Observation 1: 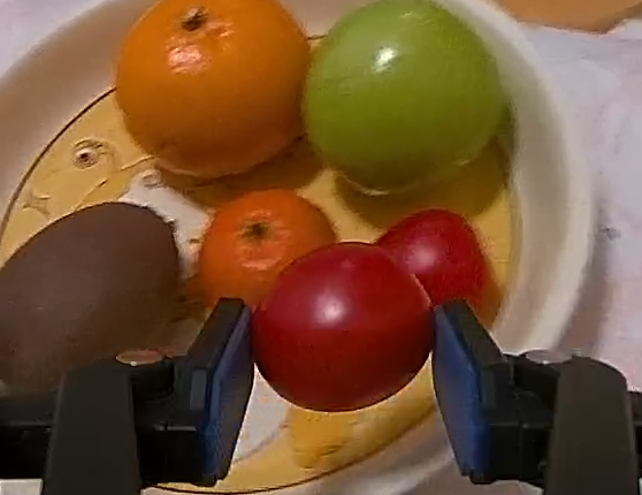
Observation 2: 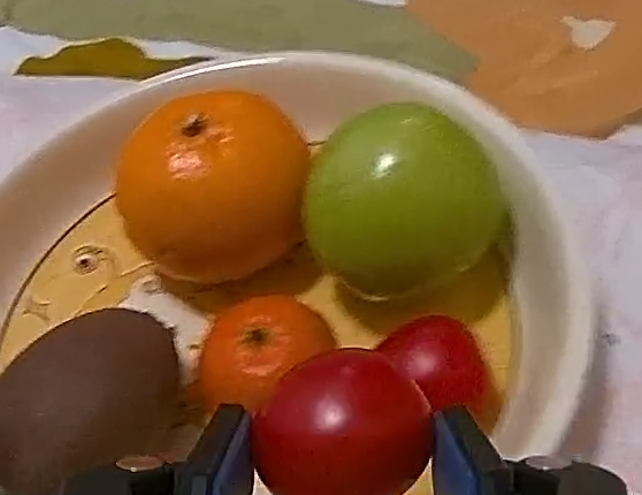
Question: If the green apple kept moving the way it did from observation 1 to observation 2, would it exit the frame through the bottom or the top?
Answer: the bottom

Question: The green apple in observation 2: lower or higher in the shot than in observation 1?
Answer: lower

